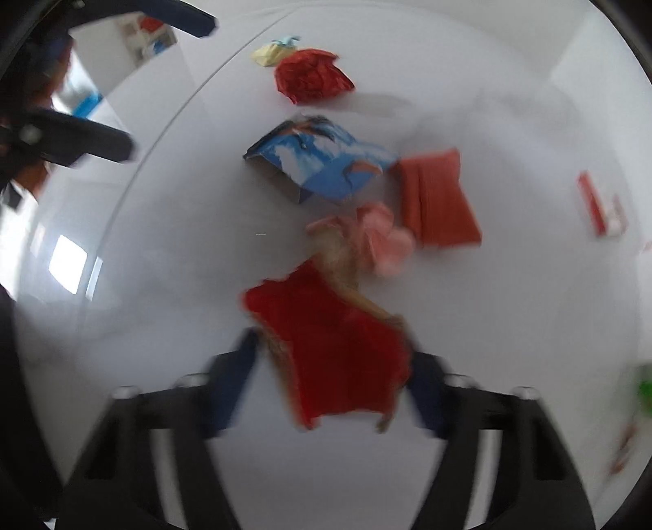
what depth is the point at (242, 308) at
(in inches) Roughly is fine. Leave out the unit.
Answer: 5
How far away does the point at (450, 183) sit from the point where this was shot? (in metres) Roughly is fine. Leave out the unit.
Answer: 0.13
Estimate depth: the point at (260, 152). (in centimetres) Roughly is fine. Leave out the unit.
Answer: 13
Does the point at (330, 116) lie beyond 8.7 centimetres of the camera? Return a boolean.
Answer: true
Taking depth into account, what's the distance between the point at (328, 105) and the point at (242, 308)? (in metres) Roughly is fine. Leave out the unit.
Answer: 0.17
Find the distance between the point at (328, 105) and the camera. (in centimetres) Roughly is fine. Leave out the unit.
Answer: 18
